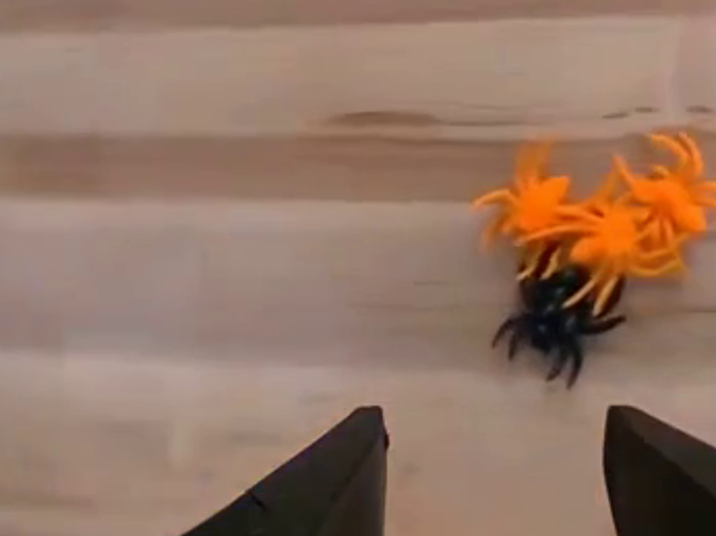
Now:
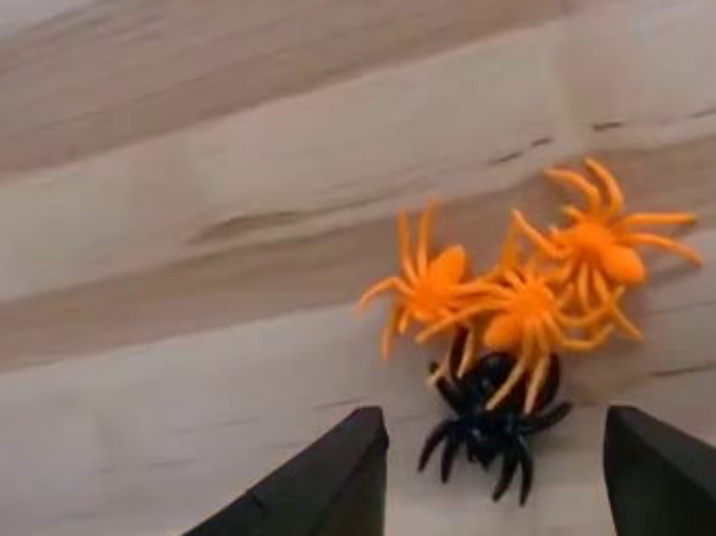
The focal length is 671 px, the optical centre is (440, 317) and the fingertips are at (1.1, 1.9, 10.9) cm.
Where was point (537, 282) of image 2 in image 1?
[622, 217]
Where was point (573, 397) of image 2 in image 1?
[626, 313]
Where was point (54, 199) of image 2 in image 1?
[211, 57]
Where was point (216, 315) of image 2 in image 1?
[341, 189]
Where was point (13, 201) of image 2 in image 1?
[170, 50]
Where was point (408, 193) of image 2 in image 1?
[529, 124]
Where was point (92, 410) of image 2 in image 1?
[200, 249]
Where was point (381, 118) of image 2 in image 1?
[522, 59]
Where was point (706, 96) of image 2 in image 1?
out of view
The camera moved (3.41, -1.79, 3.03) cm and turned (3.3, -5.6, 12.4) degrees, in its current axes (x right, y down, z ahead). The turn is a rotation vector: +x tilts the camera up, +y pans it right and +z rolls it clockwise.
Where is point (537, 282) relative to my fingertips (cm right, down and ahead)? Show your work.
Same point in image 1: (622, 217)
Lens distortion: small
Corrected for the turn = (622, 217) rotated by (-3.3, 5.6, -12.4) degrees = (670, 209)
Disparity in x = 670 - 537 = 133 px
Pixels from centre = 670 - 440 = 230 px
Depth = (focal length * move right - pixels from centre * move ahead) / disparity = (671 * 3.41 - 230 * 3.03) / 133 = (2288.11 - 696.9) / 133 = 1591.21 / 133 = 12.0 cm
Right of the camera = (x - centre x) * depth / focal length = (537 - 440) * 12.0 / 671 = 1.7 cm
Down from the camera = (y - centre y) * depth / focal length = (282 - 317) * 12.0 / 671 = -0.6 cm
From the fingertips = (right, down, depth) - fingertips = (1.7, -0.6, 12.0) - (1.1, 1.9, 10.9) = (0.6, -2.5, 1.1) cm
Between the fingers? no
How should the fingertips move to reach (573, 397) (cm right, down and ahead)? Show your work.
Same point in image 1: (626, 313)
Lens distortion: small
Corrected for the turn = (626, 313) rotated by (-3.3, 5.6, -12.4) degrees = (697, 304)
Disparity in x = 697 - 573 = 124 px
Pixels from centre = 697 - 440 = 257 px
Depth = (focal length * move right - pixels from centre * move ahead) / disparity = (671 * 3.41 - 257 * 3.03) / 124 = (2288.11 - 778.71) / 124 = 1509.4 / 124 = 12.2 cm
Right of the camera = (x - centre x) * depth / focal length = (573 - 440) * 12.2 / 671 = 2.4 cm
Down from the camera = (y - centre y) * depth / focal length = (397 - 317) * 12.2 / 671 = 1.5 cm
From the fingertips = (right, down, depth) - fingertips = (2.4, 1.5, 12.2) - (1.1, 1.9, 10.9) = (1.3, -0.4, 1.3) cm
Between the fingers? maybe
